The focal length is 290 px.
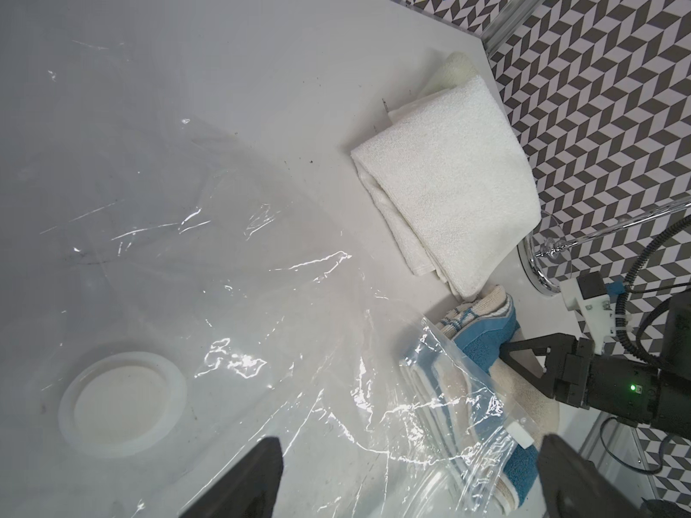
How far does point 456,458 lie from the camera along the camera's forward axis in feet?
0.915

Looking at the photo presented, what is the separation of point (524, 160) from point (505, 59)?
364 mm

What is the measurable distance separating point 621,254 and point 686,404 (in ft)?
1.225

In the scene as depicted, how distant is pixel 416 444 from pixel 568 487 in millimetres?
247

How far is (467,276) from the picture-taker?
0.357 meters

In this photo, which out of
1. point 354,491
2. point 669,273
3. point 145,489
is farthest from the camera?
point 669,273

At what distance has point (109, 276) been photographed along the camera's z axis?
20.9 centimetres

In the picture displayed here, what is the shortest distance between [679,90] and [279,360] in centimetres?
63.3

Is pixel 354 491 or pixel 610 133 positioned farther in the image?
pixel 610 133

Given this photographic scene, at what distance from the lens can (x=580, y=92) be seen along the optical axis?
47.3 centimetres

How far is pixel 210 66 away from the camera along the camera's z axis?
28.1 centimetres

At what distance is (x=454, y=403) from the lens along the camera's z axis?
0.282 m

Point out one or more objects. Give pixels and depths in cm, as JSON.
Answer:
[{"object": "valve cap", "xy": [122, 405], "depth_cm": 19.5}, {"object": "white zip slider", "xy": [520, 434], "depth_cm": 28.0}]

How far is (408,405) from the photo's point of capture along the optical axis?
28.7cm

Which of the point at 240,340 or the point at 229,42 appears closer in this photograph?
the point at 240,340

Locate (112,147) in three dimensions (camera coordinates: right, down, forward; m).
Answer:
(-0.159, -0.072, 0.230)

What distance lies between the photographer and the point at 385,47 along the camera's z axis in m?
0.408

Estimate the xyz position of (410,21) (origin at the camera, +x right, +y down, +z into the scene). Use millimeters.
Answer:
(104, -346, 453)
